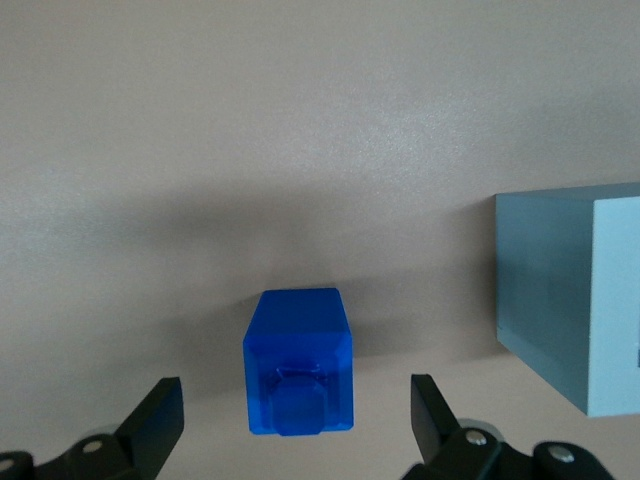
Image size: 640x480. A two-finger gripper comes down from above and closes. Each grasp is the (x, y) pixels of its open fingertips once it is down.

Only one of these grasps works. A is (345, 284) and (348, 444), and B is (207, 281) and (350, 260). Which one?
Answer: A

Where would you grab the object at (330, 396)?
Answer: [[226, 369], [372, 366]]

